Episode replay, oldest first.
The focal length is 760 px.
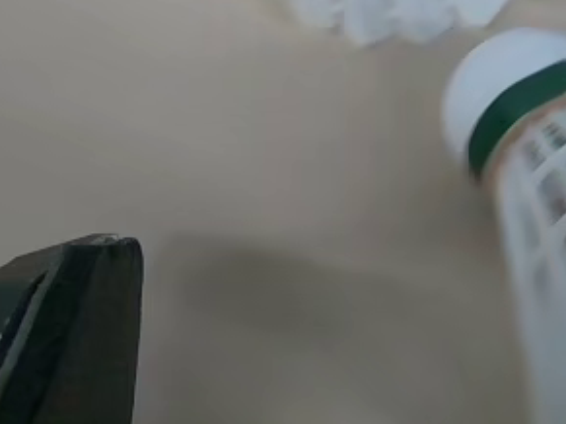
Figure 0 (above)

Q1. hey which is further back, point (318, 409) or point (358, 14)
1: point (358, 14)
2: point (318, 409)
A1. 1

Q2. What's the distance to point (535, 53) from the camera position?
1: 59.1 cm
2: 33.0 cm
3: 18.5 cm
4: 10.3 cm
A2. 4

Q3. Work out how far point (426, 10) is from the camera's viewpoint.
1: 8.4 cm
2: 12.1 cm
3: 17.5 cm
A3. 2

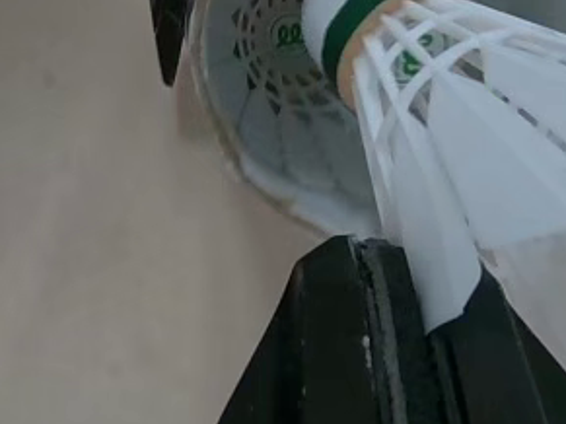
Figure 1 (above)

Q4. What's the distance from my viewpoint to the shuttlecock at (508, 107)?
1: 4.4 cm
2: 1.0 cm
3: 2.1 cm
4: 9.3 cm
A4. 4

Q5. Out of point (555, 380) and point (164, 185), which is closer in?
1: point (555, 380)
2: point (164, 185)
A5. 1

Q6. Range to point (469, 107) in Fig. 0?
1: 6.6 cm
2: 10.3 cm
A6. 2

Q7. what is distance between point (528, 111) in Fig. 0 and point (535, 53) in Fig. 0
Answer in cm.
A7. 1.1 cm

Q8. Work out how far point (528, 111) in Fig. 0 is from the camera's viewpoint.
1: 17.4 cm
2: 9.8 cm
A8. 2

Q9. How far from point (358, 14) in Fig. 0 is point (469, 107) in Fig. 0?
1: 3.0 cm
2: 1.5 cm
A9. 1

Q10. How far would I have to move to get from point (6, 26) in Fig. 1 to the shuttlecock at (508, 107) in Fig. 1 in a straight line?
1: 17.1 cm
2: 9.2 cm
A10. 1

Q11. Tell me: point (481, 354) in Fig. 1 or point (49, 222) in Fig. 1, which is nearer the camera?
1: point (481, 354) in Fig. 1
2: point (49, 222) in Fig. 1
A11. 1

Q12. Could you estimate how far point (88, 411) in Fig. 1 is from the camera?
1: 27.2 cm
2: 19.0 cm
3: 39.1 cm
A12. 2

